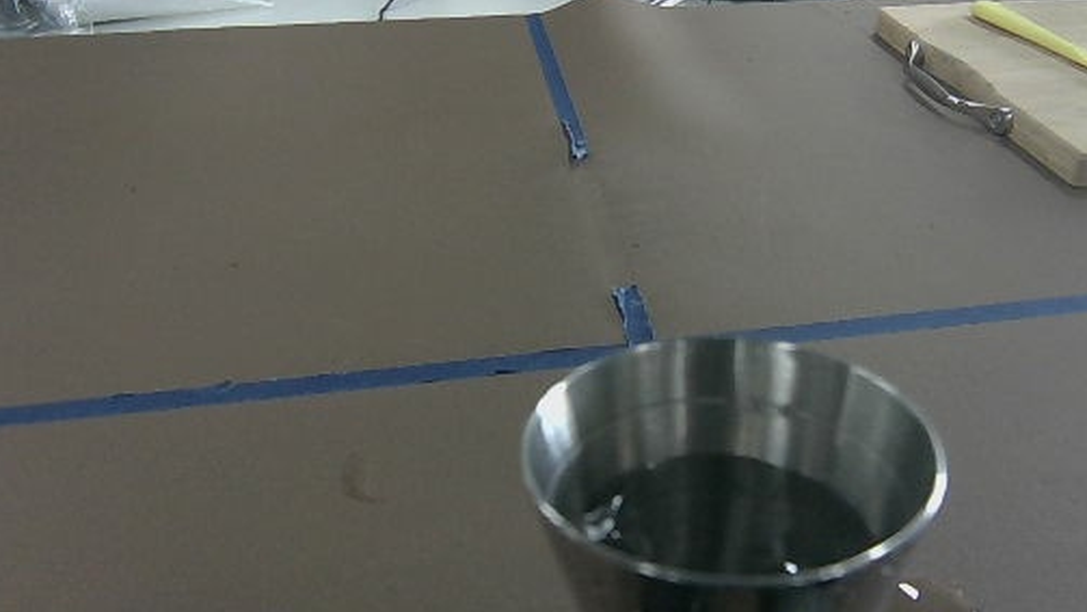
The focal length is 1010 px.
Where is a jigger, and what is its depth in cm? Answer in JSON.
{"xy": [733, 489], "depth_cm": 20.3}
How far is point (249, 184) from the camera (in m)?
0.450
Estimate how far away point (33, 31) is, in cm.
87.8
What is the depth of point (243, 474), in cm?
28.5
